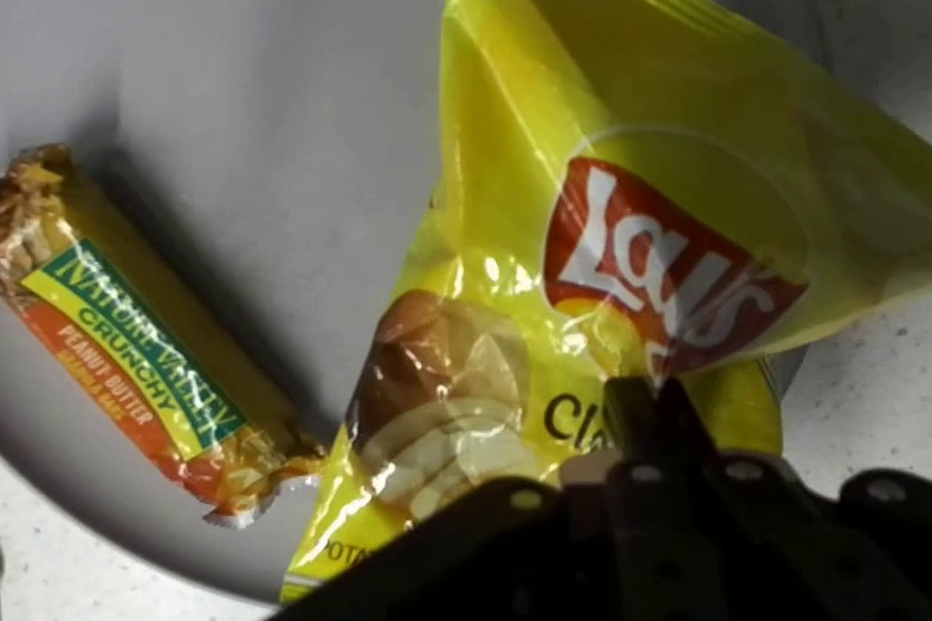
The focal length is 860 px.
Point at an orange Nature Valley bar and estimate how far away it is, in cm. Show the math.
Pixel: (125, 340)
Endpoints: (79, 385), (188, 289)
Size in the image = sqrt((188 - 79)^2 + (385 - 289)^2) = 145 px
Actual size ≈ 4.1 cm
Distance = focal length * actual size / size in the image = 860 * 4.1 / 145 = 24.3 cm
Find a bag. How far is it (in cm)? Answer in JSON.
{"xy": [493, 199], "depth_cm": 16.1}
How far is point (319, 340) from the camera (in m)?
0.26
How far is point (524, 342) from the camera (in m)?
0.17
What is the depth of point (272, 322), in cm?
25.9
